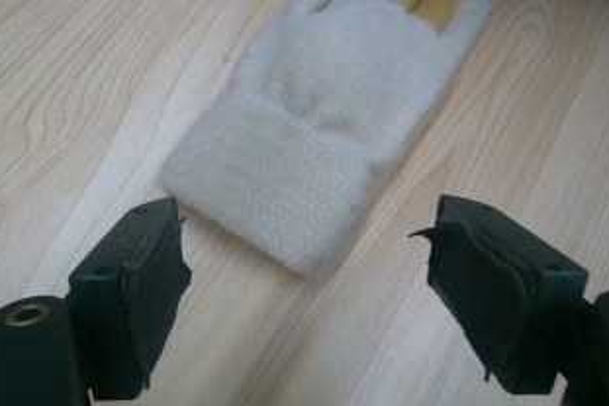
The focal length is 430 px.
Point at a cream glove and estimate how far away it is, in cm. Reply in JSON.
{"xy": [326, 128], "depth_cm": 17.3}
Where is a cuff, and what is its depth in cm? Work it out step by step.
Pixel: (277, 191)
Opposite edges: (192, 126), (350, 224)
Apparent size = sqrt((350 - 192)^2 + (224 - 126)^2) = 186 px
True size: about 7.5 cm
Depth = focal length * true size / apparent size = 430 * 7.5 / 186 = 17.3 cm
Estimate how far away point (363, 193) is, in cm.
16.9
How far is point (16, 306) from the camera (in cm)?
7.2
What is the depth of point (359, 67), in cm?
17.8
